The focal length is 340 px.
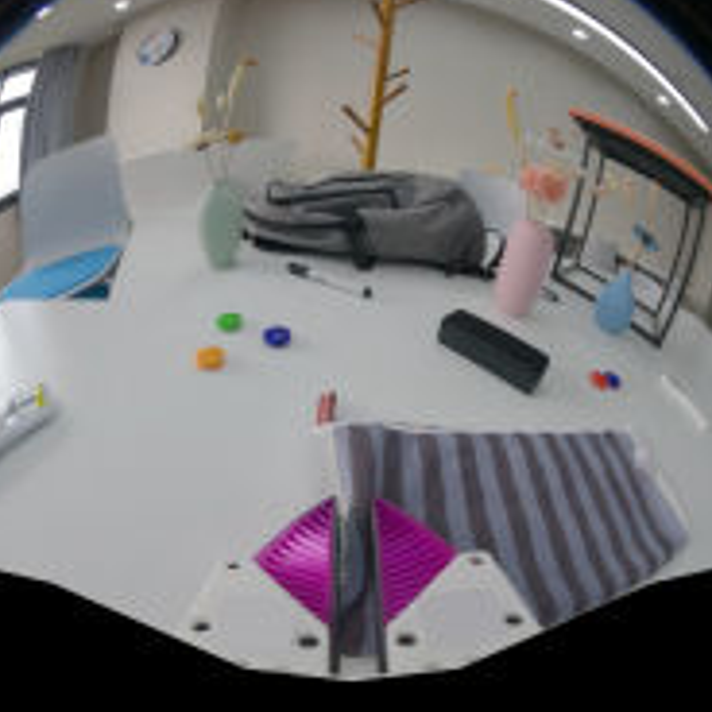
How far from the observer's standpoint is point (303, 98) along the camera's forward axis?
194.2cm

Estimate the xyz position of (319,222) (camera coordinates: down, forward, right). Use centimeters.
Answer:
(-22.0, 52.6, -6.0)

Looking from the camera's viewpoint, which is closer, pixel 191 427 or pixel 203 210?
pixel 191 427

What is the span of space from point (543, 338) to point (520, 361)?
0.168 m

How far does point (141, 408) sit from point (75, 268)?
2.355ft

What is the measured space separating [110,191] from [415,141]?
2173 millimetres

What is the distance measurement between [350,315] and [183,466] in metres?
0.275

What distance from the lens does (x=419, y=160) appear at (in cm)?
224.6

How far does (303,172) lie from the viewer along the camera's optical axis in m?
2.311

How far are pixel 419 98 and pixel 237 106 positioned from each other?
4.504 ft

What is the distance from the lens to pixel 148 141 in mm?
1746

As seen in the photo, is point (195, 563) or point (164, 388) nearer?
point (195, 563)

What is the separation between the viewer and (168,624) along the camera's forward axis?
0.381ft

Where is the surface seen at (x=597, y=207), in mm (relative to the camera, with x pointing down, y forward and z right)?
(-1352, 2175, 2129)

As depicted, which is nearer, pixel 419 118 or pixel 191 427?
pixel 191 427

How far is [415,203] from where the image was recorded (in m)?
0.561

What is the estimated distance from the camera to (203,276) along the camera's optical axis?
0.483 m

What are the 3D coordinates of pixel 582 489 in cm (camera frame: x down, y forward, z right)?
(10.6, 21.4, 18.6)

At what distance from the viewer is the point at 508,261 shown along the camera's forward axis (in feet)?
1.515

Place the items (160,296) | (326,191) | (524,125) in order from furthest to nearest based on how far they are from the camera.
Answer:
(524,125) > (326,191) > (160,296)

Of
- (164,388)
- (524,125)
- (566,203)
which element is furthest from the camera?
(566,203)

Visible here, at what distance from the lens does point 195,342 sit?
33.7 centimetres

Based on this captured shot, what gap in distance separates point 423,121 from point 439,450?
2.618m
